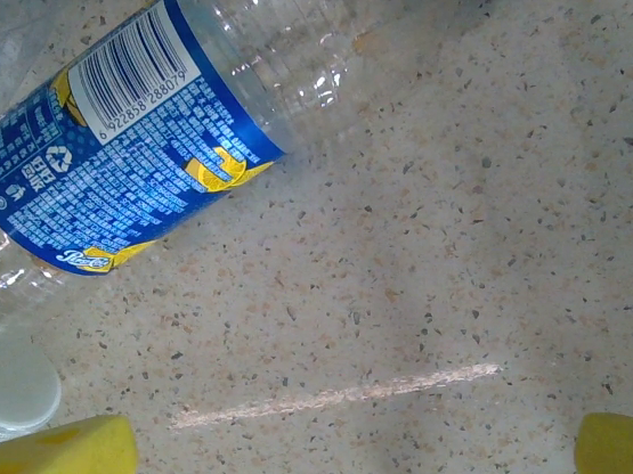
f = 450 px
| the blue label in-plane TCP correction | Left: 2 inches, up: 2 inches. |
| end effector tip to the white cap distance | 7 inches. |
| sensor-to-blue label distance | 5 inches. |
